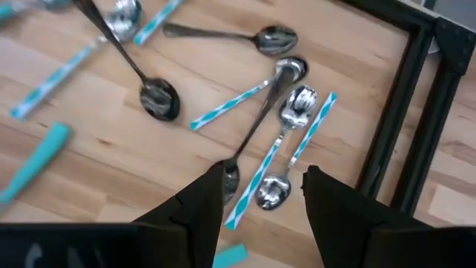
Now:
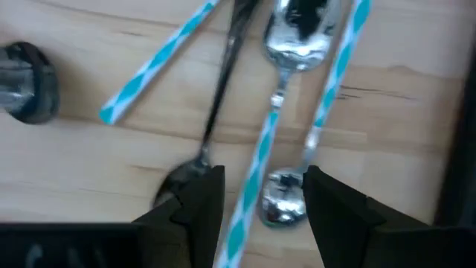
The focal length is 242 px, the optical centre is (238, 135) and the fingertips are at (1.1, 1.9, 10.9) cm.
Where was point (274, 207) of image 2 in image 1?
[262, 196]
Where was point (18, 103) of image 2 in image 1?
[162, 110]
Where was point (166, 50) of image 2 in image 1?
[232, 102]
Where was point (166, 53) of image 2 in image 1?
[232, 103]
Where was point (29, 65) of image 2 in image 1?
[169, 95]
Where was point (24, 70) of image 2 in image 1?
[167, 96]
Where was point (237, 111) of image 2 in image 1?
[257, 141]
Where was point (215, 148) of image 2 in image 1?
[242, 156]
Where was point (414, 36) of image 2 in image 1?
[347, 127]
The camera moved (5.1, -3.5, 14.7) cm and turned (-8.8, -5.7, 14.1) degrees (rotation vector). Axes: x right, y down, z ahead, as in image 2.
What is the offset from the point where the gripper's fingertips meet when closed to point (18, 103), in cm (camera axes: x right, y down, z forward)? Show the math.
Match in image 1: (162, 110)
Lens distortion: small
Corrected for the turn = (162, 110) rotated by (8.8, 5.7, -14.1) degrees = (178, 90)
Parallax in x = 178 - 18 = 160 px
Pixels from centre = 178 - 238 = -60 px
Depth = (focal length · move right - pixels from centre · move ahead) / parallax = (242 · 5.1 - (-60) · 14.7) / 160 = (1234.2 - (-882)) / 160 = 2116.2 / 160 = 13.2 cm
Right of the camera ≈ -12.2 cm
Down from the camera ≈ -1.8 cm
From the fingertips = (right, down, depth) - fingertips = (-12.2, -1.8, 13.2) - (1.1, 1.9, 10.9) = (-13.3, -3.7, 2.3) cm
Is that point where the fingertips would close? no
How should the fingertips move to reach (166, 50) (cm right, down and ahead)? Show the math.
Match in image 1: (232, 102)
Lens distortion: small
Corrected for the turn = (232, 102) rotated by (8.8, 5.7, -14.1) degrees = (243, 63)
Parallax in x = 243 - 166 = 77 px
Pixels from centre = 243 - 238 = 5 px
Depth = (focal length · move right - pixels from centre · move ahead) / parallax = (242 · 5.1 - 5 · 14.7) / 77 = (1234.2 - 73.5) / 77 = 1160.7 / 77 = 15.1 cm
Right of the camera = (x - centre x) · depth / focal length = (166 - 238) · 15.1 / 242 = -4.5 cm
Down from the camera = (y - centre y) · depth / focal length = (50 - 135) · 15.1 / 242 = -5.3 cm
From the fingertips = (right, down, depth) - fingertips = (-4.5, -5.3, 15.1) - (1.1, 1.9, 10.9) = (-5.6, -7.2, 4.2) cm
Is that point where the fingertips would close? no
